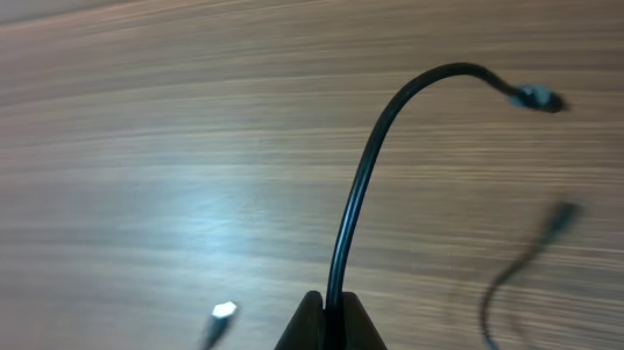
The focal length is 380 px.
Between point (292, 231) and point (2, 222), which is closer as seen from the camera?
point (292, 231)

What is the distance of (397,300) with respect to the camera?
0.715ft

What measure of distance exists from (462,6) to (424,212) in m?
0.144

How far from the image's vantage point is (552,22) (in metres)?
0.225

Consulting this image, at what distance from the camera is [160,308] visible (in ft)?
0.892

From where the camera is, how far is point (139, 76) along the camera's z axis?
1.112 feet

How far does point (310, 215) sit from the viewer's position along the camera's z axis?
0.250 m

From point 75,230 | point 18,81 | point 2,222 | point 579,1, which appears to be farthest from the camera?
point 18,81

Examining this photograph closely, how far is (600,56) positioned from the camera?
211 mm

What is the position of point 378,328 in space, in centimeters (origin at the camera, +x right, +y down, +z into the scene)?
(3.9, 8.9, 21.8)

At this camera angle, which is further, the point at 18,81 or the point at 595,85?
the point at 18,81

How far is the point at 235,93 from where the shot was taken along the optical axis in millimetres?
297

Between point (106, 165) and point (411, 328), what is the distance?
0.272 m

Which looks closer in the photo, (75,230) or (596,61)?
(596,61)

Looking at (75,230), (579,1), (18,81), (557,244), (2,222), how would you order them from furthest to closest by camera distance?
(18,81) → (2,222) → (75,230) → (579,1) → (557,244)

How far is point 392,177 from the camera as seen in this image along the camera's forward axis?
237mm

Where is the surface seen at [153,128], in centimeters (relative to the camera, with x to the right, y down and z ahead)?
(-13.0, -3.8, 31.7)

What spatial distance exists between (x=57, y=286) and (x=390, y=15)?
331mm

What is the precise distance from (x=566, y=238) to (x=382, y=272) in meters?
0.102

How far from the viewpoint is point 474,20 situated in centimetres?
24.4

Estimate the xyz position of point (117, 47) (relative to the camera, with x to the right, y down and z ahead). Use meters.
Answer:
(-0.181, -0.119, 0.359)

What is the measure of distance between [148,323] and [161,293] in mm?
22

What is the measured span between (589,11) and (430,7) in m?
0.097
